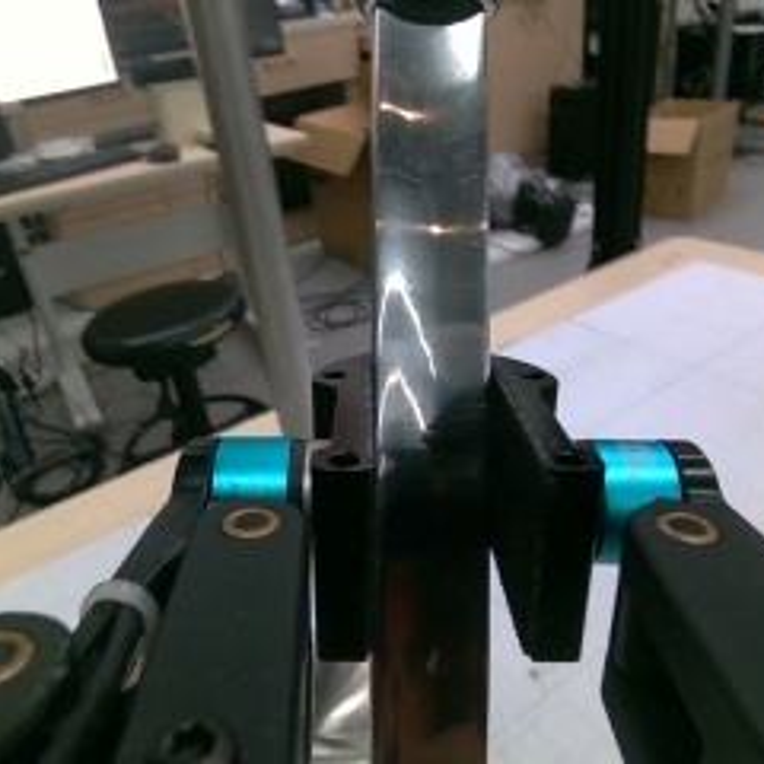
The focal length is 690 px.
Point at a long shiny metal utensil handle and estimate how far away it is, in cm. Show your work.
Location: (431, 342)
Opposite edges: (375, 380), (486, 380)
Apparent size = 486 - 375 = 111 px
True size ~ 1.5 cm
Depth = focal length * true size / apparent size = 690 * 1.5 / 111 = 9.3 cm
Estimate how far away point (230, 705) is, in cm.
4.8
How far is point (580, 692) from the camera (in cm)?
31.3
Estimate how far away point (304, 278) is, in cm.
250.7
